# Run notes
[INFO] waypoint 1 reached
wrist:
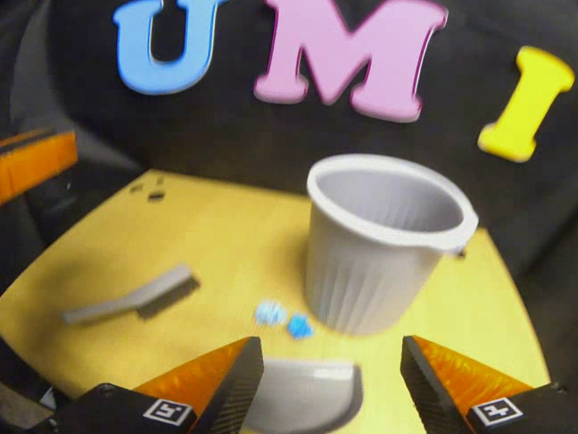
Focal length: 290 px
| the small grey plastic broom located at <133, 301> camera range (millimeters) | 419 |
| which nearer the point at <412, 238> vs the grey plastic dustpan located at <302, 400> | point at <412, 238> |
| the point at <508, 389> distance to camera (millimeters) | 61 |
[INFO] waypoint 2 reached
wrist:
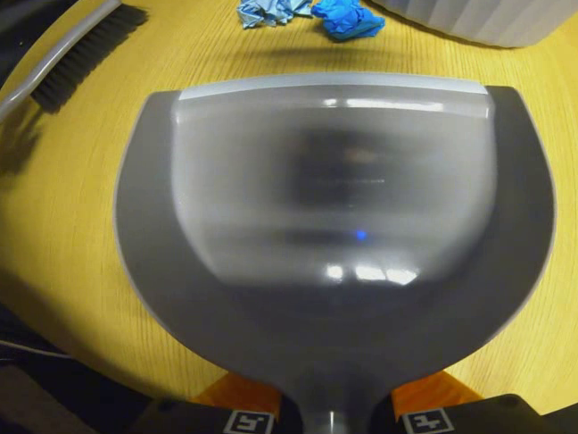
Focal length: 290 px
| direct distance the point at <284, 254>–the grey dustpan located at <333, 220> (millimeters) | 34 |
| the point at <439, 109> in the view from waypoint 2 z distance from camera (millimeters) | 139 |
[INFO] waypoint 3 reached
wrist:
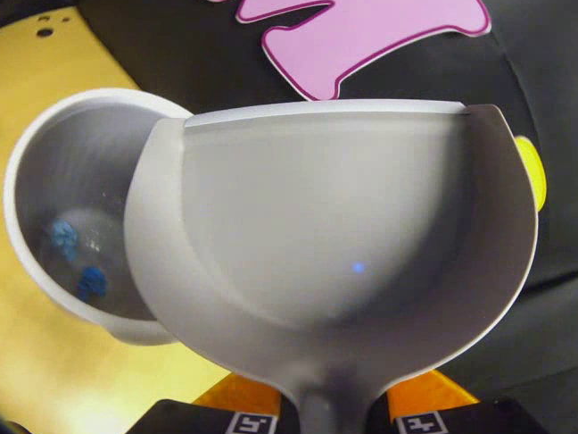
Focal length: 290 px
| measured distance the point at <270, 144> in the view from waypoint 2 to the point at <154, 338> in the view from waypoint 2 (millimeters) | 170 |
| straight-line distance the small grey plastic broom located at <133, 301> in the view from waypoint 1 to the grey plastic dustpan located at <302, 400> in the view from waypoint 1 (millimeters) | 324 |
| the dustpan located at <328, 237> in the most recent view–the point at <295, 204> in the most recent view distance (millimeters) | 28 |
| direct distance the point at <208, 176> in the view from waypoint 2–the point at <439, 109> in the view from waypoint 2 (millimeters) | 144 |
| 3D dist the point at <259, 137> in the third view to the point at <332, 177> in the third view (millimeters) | 50 |
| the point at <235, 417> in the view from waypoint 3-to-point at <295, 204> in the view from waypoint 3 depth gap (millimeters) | 91 |
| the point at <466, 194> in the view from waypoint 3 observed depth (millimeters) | 145 |
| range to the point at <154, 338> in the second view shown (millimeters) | 174 |
